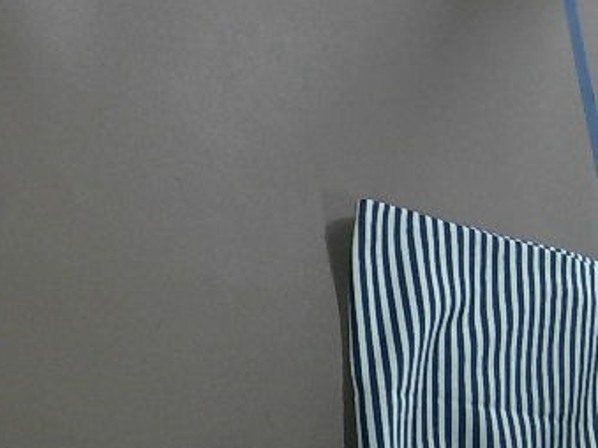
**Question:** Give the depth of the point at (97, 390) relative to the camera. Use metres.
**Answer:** 0.301m

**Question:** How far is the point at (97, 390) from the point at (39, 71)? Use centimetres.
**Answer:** 13.9cm

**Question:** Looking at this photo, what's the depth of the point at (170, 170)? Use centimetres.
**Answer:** 35.4cm

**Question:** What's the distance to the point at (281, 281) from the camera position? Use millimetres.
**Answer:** 359mm

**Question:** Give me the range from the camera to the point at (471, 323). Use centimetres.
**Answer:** 39.6cm

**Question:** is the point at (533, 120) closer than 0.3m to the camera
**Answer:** no

